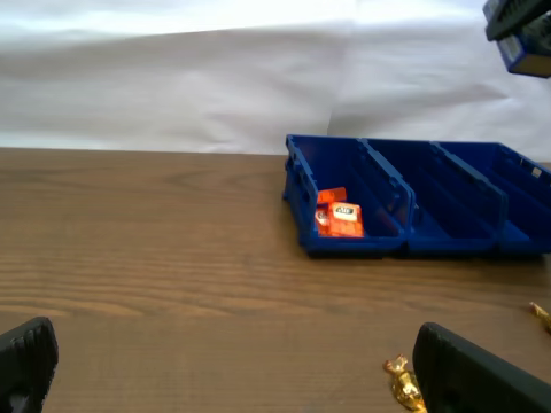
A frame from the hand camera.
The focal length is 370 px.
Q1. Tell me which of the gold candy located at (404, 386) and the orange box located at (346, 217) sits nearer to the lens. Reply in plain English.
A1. That's the gold candy.

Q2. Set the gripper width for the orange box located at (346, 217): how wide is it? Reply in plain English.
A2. About 3.4 centimetres, judging by the image.

